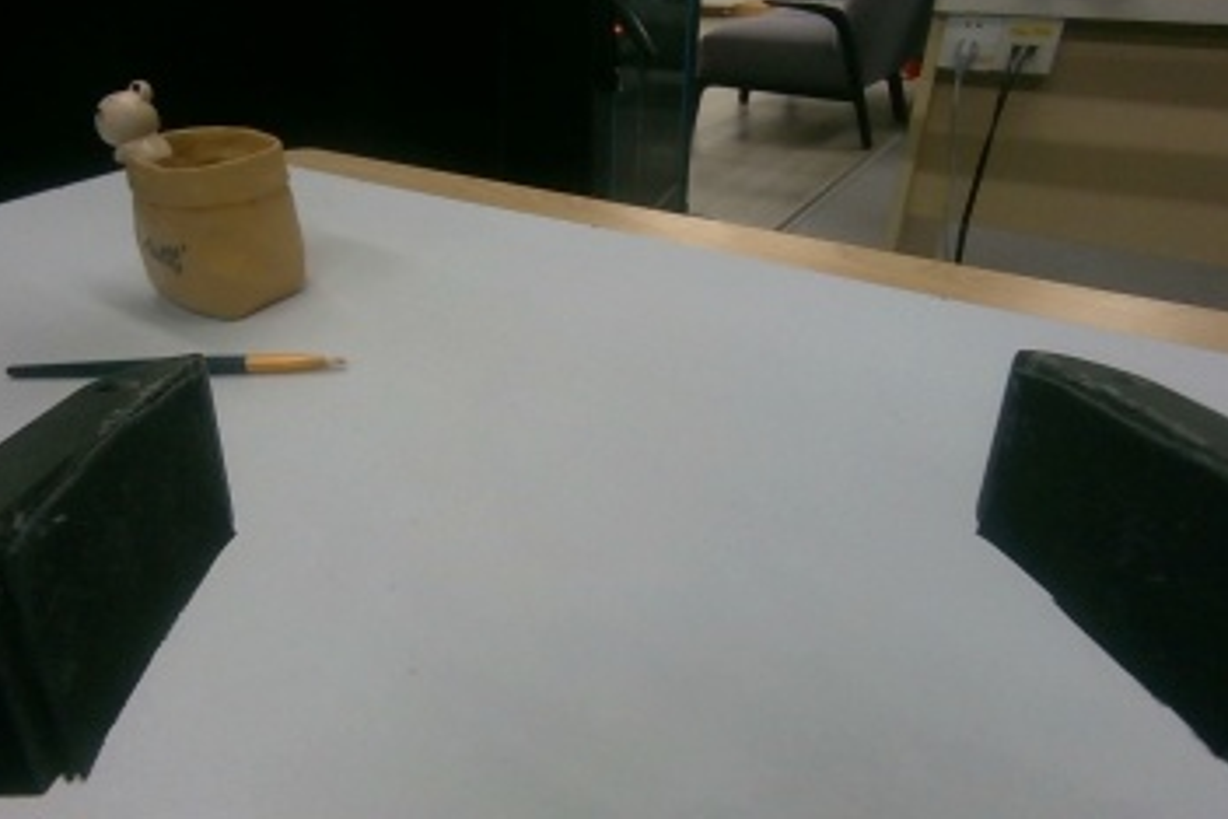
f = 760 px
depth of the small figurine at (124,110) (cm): 34.8
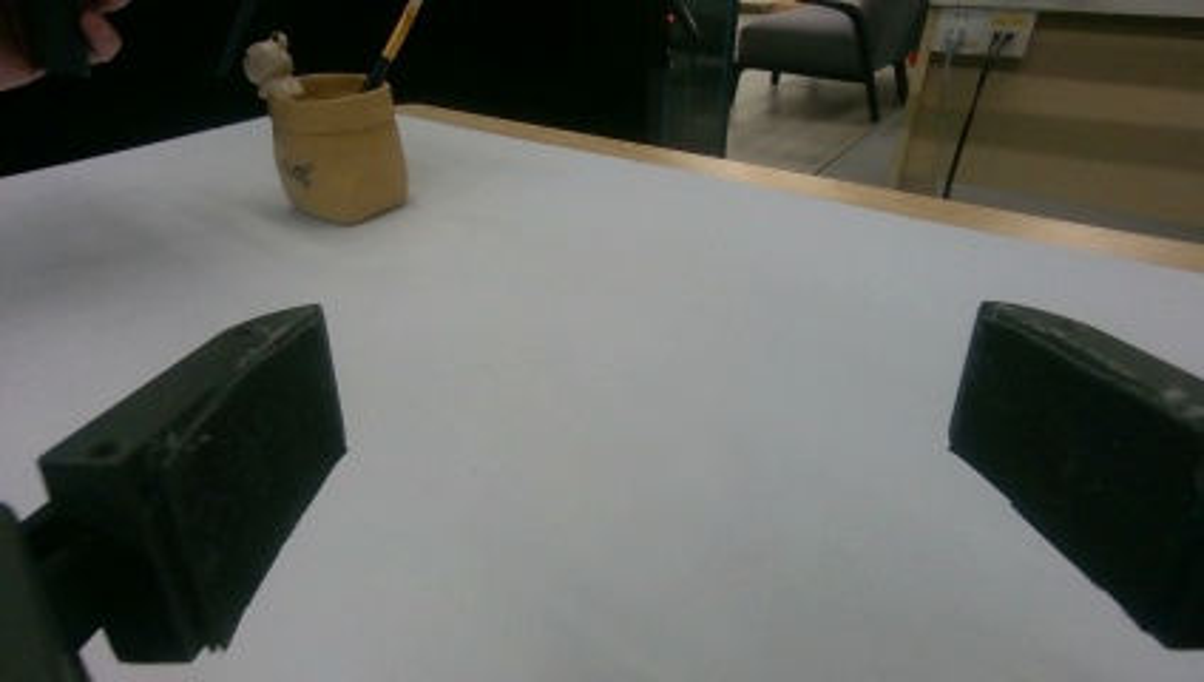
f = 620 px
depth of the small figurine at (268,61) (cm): 35.8
